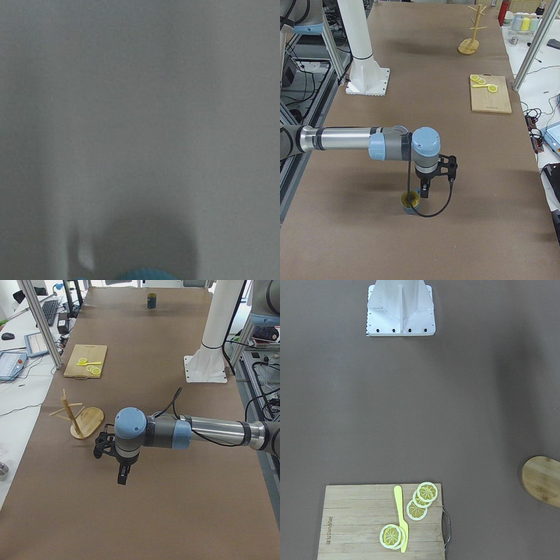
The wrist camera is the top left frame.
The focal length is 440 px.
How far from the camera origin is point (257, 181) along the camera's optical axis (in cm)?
36.7

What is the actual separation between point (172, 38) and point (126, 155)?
4.05 inches

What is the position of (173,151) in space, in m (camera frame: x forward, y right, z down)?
(0.362, 0.027, 0.010)

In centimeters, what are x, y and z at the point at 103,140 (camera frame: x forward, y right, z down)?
(35.7, -3.0, 0.0)

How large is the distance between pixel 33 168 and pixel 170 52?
0.481ft

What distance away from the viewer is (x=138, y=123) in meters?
0.36

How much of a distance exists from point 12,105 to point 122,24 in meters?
0.11

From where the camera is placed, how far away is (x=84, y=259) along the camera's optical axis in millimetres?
355

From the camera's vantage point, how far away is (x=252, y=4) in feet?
1.20

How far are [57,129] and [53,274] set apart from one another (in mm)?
119

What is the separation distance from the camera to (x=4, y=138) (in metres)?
0.35

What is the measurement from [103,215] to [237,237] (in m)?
0.11

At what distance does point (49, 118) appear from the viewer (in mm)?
353

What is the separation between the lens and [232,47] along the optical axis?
1.199ft

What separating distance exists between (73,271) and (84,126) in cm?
12.0

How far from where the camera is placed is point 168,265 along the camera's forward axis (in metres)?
0.36

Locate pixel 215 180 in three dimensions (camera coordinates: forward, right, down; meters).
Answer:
(0.364, 0.060, 0.033)

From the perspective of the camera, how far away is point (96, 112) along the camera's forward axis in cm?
35.6
